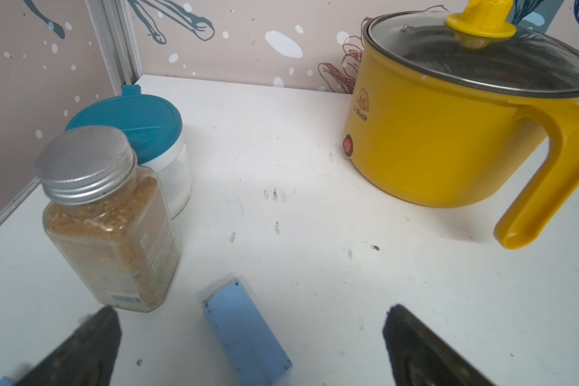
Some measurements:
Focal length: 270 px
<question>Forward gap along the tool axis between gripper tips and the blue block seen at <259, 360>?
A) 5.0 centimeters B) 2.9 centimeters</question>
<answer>B</answer>
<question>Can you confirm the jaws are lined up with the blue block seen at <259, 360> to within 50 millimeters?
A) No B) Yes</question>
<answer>A</answer>
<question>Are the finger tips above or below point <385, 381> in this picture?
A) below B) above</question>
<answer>B</answer>
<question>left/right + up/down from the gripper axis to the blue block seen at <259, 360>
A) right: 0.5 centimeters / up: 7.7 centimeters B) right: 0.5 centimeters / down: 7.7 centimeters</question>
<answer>B</answer>
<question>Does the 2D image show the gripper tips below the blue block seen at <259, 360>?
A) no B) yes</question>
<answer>A</answer>
